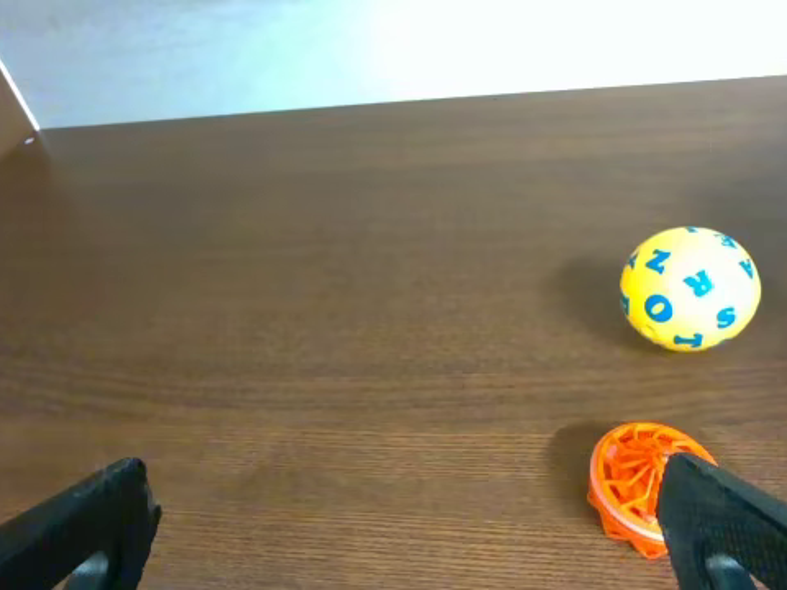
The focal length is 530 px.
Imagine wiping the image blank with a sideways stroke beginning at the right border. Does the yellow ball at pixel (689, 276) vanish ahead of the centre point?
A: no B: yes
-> B
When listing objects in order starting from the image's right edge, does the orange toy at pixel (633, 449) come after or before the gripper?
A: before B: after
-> A
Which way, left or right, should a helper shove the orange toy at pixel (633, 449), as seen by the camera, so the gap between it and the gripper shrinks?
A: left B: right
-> A
